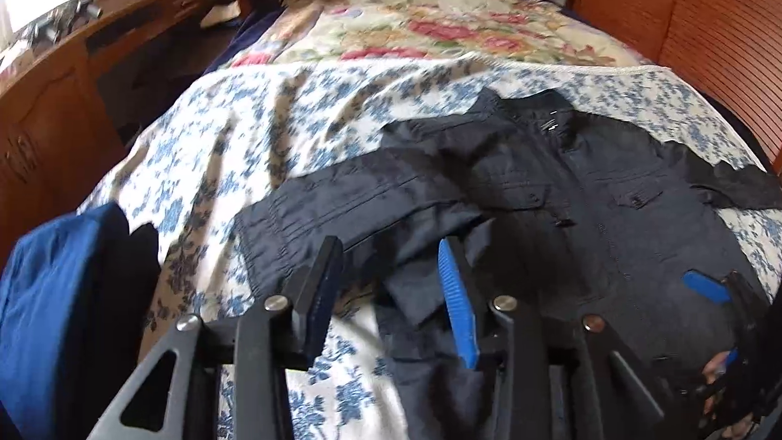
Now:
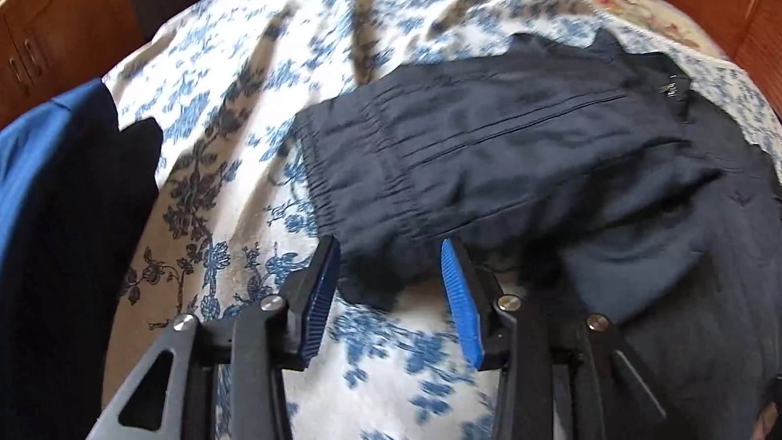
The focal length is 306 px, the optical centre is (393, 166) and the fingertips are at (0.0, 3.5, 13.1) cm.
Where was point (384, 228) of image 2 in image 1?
[276, 276]
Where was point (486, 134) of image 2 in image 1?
[324, 219]
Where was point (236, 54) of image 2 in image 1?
[196, 167]
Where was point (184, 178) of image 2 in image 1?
[176, 258]
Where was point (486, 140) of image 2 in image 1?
[324, 223]
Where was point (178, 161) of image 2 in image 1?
[170, 248]
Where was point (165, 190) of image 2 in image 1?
[165, 266]
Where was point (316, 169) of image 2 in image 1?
[247, 246]
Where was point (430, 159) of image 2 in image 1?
[297, 237]
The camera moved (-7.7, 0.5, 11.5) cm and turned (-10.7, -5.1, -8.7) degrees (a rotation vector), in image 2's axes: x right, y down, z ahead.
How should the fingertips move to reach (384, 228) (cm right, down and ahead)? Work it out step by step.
Match in image 1: (276, 276)
Lens distortion: too large to triangulate
Depth by eye ≈ 12.6 cm
Right of the camera = (x − centre x) × depth / focal length = (384 − 393) × 12.6 / 306 = -0.4 cm
Down from the camera = (y − centre y) × depth / focal length = (228 − 166) × 12.6 / 306 = 2.6 cm
From the fingertips = (right, down, depth) − fingertips = (-0.4, 2.6, 12.6) − (0.0, 3.5, 13.1) = (-0.4, -0.9, -0.5) cm
Between the fingers? yes
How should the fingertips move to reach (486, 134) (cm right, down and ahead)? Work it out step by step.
Match in image 1: (324, 219)
Lens distortion: small
Corrected for the turn = (324, 219) rotated by (10.7, 5.1, 8.7) degrees = (350, 152)
Disparity in x = 350 − 486 = -136 px
Pixels from centre = 350 − 393 = -43 px
Depth = (focal length × move right − pixels from centre × move ahead) / disparity = (306 × (-7.7) − (-43) × 11.5) / (-136) = (-2356.2 − (-494.5)) / (-136) = -1861.7 / (-136) = 13.7 cm
Right of the camera = (x − centre x) × depth / focal length = (486 − 393) × 13.7 / 306 = 4.2 cm
Down from the camera = (y − centre y) × depth / focal length = (134 − 166) × 13.7 / 306 = -1.4 cm
From the fingertips = (right, down, depth) − fingertips = (4.2, -1.4, 13.7) − (0.0, 3.5, 13.1) = (4.2, -4.9, 0.6) cm
Between the fingers? no
